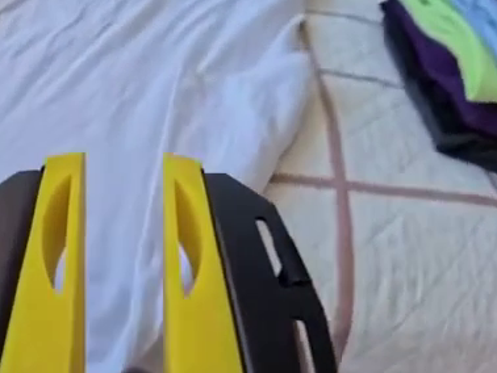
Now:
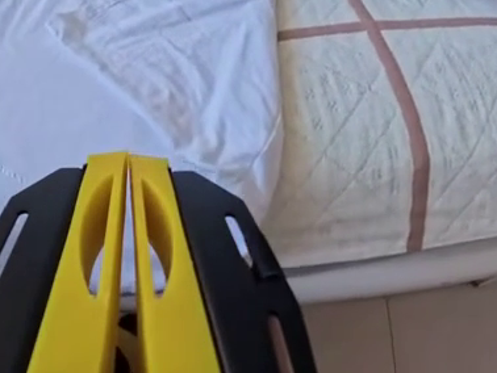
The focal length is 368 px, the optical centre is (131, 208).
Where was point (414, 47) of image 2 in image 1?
[375, 215]
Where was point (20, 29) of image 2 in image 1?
[35, 99]
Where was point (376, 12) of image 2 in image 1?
[352, 171]
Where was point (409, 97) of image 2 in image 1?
[351, 264]
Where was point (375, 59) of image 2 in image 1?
[332, 220]
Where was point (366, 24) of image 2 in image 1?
[337, 182]
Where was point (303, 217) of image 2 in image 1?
hidden
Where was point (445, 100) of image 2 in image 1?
[386, 273]
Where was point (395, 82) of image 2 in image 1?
[343, 246]
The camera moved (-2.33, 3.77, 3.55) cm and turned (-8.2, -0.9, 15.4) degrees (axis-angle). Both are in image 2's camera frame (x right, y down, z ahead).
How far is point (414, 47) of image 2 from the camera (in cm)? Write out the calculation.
Same point in image 1: (375, 215)
Lens distortion: too large to triangulate
Estimated depth ≈ 21.2 cm
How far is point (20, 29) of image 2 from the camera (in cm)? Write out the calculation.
Same point in image 1: (35, 99)
Lens distortion: too large to triangulate
Estimated depth ≈ 34.0 cm
